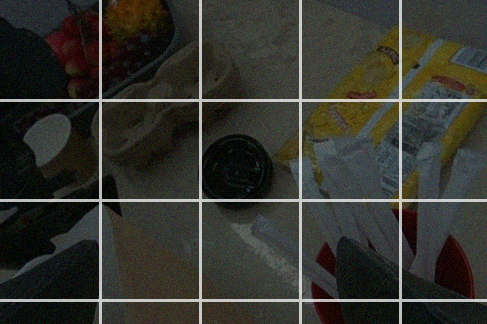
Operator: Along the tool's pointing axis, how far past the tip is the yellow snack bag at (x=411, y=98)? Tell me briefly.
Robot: Something like 322mm.
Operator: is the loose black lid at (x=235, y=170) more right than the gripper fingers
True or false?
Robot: True
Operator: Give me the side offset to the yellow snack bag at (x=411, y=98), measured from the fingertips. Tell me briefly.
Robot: Around 211mm to the right.
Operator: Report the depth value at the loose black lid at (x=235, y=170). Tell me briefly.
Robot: Approximately 567mm.
